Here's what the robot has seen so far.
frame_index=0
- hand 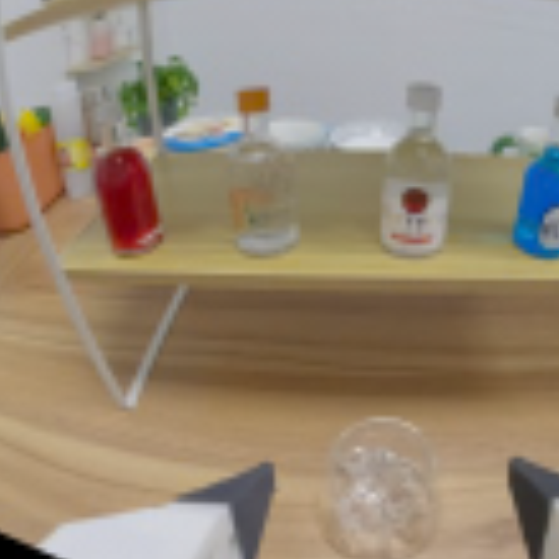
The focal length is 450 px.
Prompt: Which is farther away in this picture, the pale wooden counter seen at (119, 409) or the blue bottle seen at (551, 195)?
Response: pale wooden counter

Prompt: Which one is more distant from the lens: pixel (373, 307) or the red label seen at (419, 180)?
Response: pixel (373, 307)

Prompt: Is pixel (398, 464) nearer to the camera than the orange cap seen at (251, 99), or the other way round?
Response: orange cap seen at (251, 99)

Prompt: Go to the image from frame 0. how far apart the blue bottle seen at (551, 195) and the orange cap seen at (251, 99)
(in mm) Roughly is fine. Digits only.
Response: 177

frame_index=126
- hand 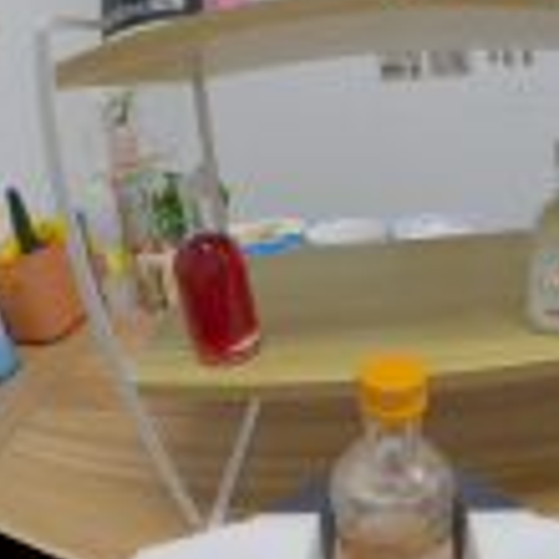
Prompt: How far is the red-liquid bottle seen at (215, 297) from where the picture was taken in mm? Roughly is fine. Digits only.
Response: 222

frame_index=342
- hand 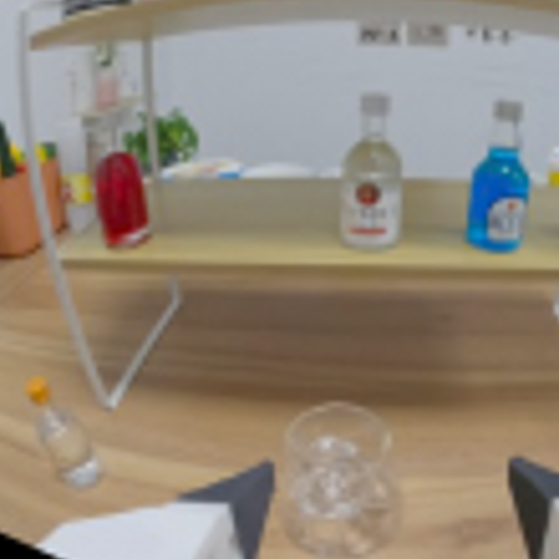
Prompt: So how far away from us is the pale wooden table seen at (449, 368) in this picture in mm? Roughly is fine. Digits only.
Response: 408

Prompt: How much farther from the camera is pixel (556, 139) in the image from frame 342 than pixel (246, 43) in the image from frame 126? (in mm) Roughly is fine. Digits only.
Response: 1574

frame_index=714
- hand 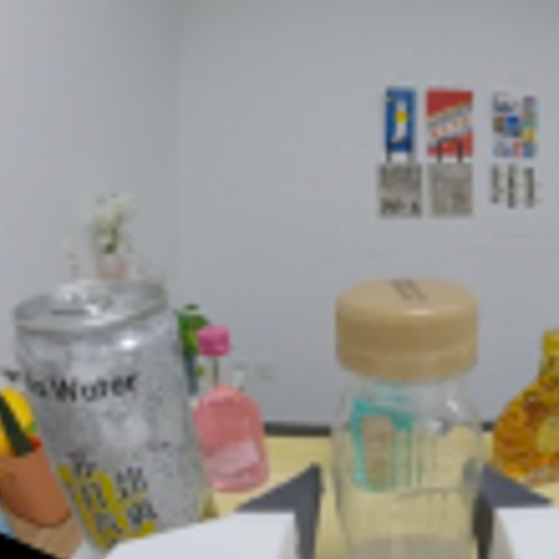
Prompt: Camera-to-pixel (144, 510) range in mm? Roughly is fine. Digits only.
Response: 117

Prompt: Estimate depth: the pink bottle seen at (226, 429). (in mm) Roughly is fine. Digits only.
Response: 239

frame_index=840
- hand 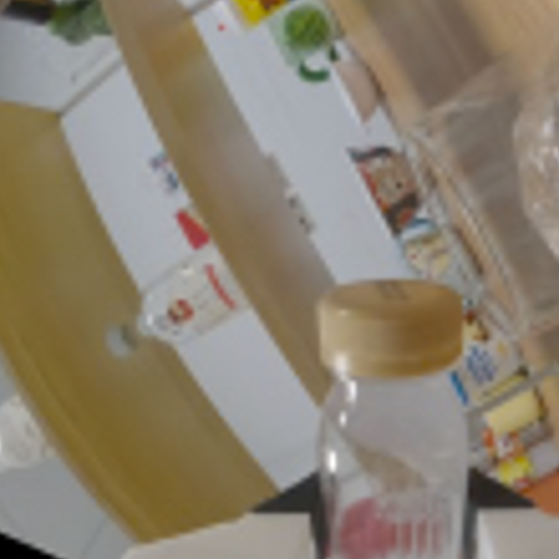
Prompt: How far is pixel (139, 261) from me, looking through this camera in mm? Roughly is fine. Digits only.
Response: 2229

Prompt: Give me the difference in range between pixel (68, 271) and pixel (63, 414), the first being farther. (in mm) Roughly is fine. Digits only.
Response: 78

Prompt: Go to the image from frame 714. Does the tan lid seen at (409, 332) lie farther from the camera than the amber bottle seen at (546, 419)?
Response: no

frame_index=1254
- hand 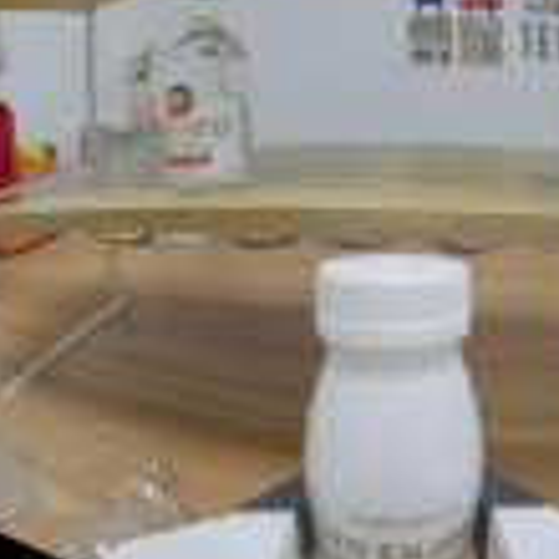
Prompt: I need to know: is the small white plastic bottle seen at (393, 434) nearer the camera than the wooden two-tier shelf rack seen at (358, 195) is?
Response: yes

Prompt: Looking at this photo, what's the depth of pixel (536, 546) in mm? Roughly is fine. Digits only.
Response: 66

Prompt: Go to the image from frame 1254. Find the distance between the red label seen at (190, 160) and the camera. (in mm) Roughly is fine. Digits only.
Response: 174

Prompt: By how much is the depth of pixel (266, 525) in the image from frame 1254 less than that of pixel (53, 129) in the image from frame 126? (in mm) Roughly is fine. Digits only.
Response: 89

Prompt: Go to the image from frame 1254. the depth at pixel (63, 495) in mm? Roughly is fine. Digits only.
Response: 159

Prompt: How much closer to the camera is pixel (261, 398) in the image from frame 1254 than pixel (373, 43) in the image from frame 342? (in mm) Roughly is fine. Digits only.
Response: 1454

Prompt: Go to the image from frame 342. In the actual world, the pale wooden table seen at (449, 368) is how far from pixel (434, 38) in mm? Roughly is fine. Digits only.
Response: 1805

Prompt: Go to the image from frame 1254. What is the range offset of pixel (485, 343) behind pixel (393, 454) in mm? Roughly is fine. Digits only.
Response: 249

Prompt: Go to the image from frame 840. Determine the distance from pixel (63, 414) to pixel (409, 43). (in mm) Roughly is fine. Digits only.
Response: 369

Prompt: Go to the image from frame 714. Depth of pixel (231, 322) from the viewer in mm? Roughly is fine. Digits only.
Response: 2099

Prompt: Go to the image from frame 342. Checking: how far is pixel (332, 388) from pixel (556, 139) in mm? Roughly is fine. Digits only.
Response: 2016

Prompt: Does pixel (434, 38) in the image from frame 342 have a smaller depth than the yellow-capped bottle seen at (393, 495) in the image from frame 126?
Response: no

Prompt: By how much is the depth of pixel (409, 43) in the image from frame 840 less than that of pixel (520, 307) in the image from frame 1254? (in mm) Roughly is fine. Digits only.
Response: 72

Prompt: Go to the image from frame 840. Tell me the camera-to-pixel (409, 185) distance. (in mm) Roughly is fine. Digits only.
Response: 555

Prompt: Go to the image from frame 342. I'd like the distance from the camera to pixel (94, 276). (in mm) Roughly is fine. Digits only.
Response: 648

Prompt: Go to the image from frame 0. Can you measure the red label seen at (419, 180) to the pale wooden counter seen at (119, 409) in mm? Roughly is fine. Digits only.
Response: 330

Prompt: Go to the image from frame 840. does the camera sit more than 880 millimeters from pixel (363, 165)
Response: no

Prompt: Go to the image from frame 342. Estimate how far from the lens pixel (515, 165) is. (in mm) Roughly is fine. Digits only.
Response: 247

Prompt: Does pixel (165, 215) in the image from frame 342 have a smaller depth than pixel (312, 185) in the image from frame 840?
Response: yes

